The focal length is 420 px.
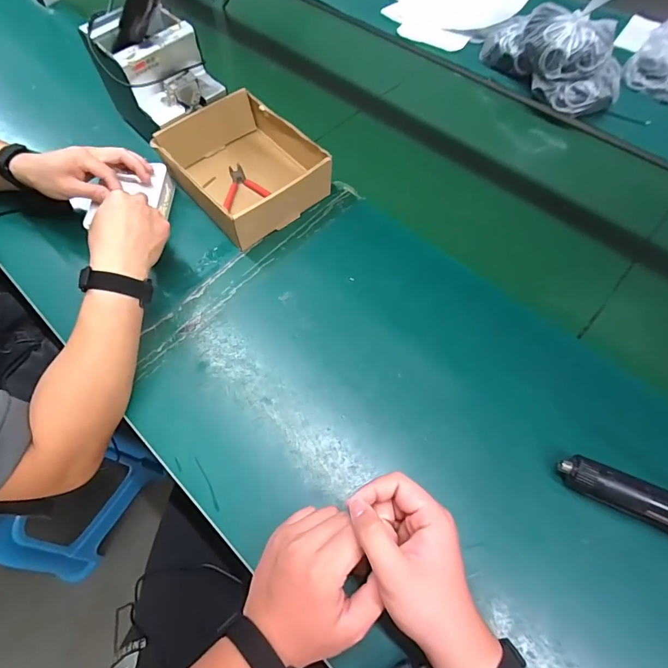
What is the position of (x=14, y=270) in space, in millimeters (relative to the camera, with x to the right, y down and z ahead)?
(-459, -91, 563)

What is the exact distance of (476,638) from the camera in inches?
13.12

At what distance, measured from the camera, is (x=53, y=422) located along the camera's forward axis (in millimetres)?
408

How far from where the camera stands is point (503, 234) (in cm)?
62.2

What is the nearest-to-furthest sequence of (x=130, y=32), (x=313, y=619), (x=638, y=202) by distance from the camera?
(x=313, y=619), (x=130, y=32), (x=638, y=202)

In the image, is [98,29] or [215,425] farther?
[98,29]

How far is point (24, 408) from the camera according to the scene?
1.364ft

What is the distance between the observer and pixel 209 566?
53.2 centimetres

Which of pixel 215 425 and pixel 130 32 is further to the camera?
pixel 130 32

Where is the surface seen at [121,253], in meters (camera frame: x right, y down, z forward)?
(-0.237, -0.090, 0.442)

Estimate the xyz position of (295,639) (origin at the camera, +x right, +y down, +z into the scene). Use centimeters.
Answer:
(-3.2, 24.2, 34.0)

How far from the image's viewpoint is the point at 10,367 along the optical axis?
22.82 inches

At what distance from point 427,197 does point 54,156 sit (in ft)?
1.783

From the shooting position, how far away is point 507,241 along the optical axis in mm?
624

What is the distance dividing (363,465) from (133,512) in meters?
0.848

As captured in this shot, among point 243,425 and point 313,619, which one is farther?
point 243,425

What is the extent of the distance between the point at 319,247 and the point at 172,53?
0.356 meters

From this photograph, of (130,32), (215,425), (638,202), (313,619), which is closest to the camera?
(313,619)

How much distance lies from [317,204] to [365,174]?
0.540ft

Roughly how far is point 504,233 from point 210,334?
0.444 meters

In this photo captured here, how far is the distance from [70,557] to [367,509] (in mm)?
893

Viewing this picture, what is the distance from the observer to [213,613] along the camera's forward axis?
1.593 feet

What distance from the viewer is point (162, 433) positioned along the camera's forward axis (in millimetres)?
463
